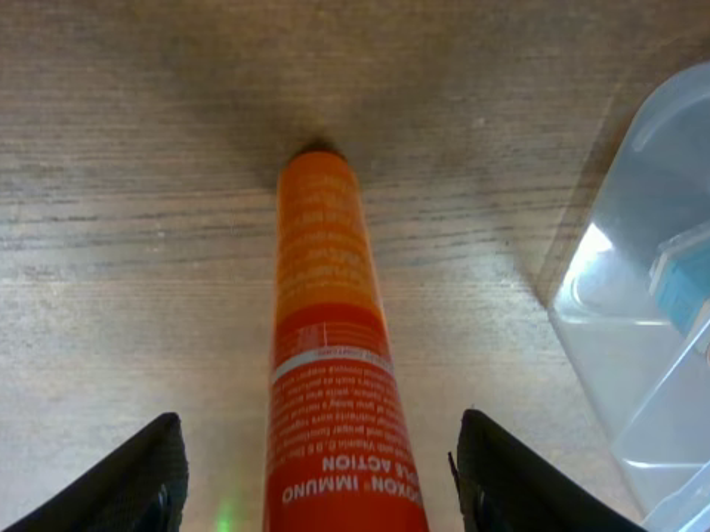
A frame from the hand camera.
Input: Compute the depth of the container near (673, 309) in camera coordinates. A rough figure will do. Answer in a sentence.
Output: The z-distance from the camera to the container near (673, 309) is 7 in.
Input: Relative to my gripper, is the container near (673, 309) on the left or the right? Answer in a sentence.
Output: With the gripper as reference, the container near (673, 309) sits to the right.
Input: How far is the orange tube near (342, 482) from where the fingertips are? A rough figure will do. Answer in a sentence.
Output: The gap between the jaw tips and the orange tube near (342, 482) is about 1 in.
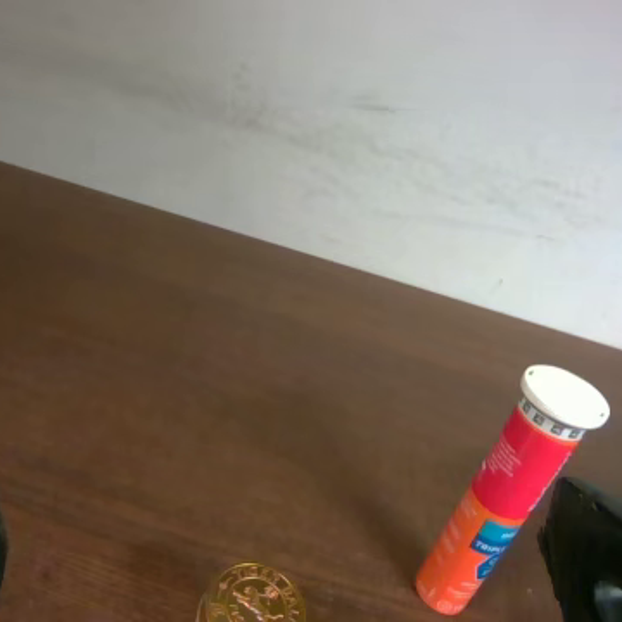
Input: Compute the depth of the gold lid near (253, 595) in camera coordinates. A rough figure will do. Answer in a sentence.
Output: The z-distance from the camera to the gold lid near (253, 595) is 10 in.
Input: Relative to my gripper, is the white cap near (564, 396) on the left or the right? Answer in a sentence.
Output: With the gripper as reference, the white cap near (564, 396) sits to the right.
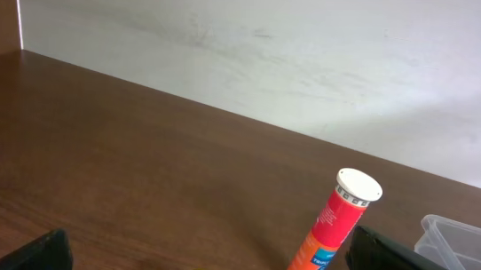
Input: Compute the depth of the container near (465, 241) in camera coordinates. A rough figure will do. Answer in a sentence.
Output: The z-distance from the camera to the container near (465, 241) is 11 in.
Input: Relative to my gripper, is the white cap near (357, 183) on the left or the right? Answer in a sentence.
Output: With the gripper as reference, the white cap near (357, 183) sits to the right.
